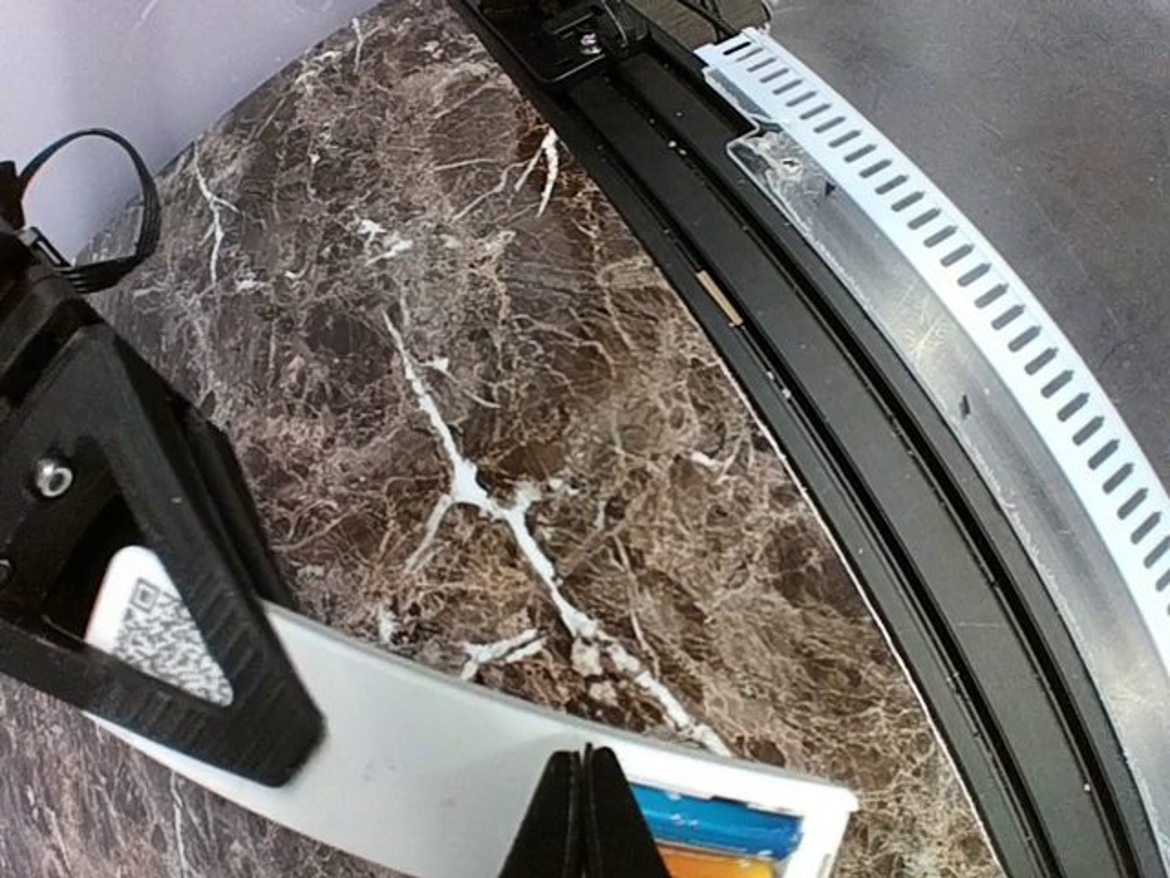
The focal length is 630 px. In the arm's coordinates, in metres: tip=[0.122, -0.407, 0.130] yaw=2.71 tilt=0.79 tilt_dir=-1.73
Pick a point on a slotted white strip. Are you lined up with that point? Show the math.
Slotted white strip: at (1074, 419)
Where the gripper would land if it went straight down: (674, 706)
Error right in the image ≈ 0.161 m
Error up in the image ≈ 0.085 m
Image right, in the arm's axes = (cos(yaw), sin(yaw)) = (cos(2.71), sin(2.71)) = (-0.908, 0.418)
Image up, in the arm's axes = (-sin(yaw), cos(yaw)) = (-0.418, -0.908)
Move = error right × image right + error up × image up = 0.161 × (-0.908, 0.418) + 0.085 × (-0.418, -0.908) = (-0.182, -0.010) m
Target = tip + move = (0.122, -0.407) + (-0.182, -0.010) = (-0.060, -0.417) m
Length of the move = √((-0.182)² + (-0.010)²) = 0.182 m
Lined up (within 0.02 m)? 0.182 ≥ 0.02, so no
